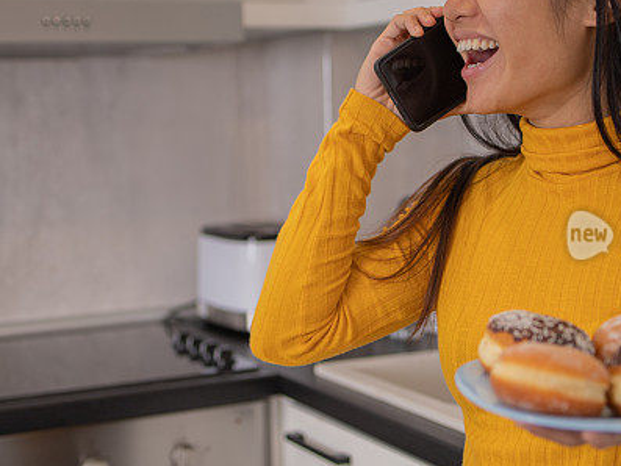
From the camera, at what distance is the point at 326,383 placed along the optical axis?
1.85 meters

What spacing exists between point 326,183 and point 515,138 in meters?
0.22

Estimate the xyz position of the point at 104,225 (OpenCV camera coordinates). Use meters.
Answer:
(-0.42, -0.01, 2.41)

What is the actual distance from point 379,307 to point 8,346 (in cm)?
120

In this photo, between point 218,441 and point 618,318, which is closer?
point 618,318

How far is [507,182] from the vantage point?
1.12 meters

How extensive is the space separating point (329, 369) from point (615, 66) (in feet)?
3.17

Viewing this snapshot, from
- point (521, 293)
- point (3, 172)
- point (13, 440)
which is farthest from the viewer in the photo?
point (3, 172)

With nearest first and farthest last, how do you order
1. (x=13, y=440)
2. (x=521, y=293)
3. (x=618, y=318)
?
(x=618, y=318), (x=521, y=293), (x=13, y=440)

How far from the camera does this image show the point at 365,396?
5.75 ft

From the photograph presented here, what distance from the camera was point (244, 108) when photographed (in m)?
2.54

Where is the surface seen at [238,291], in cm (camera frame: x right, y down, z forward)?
(-13, 11, 222)

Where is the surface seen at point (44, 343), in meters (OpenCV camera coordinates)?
(-0.50, 0.21, 2.24)

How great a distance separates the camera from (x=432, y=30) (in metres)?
1.19

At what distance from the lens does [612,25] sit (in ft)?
3.28

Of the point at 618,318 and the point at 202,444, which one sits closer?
the point at 618,318

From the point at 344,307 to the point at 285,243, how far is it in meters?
0.09

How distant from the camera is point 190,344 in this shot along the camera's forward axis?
6.94ft

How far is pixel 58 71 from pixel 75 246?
1.14ft

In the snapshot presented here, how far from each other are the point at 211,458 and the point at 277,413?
0.13 metres

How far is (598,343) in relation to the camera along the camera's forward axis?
32.3 inches

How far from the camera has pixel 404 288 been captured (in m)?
1.21
